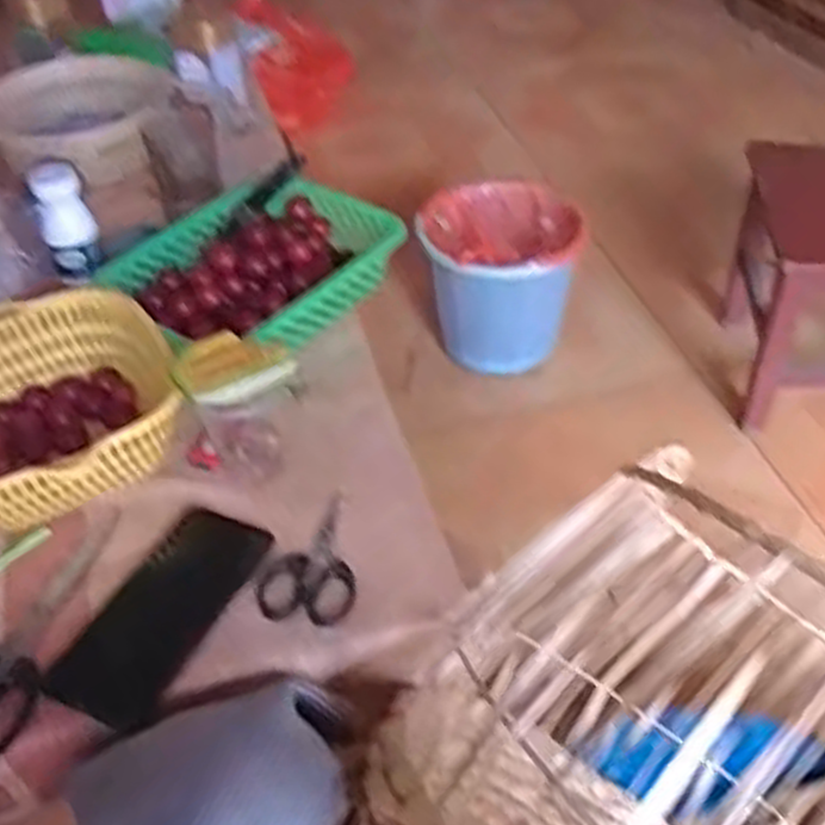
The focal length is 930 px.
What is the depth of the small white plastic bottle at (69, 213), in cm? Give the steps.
Edge pixels: (45, 161), (87, 278)
Physical span ≈ 12.0 cm
Span in pixels = √((87 − 45)² + (278 − 161)²) = 124 px
Depth = focal length × physical span ÷ span in pixels = 930 × 12.0 ÷ 124 = 90.0 cm
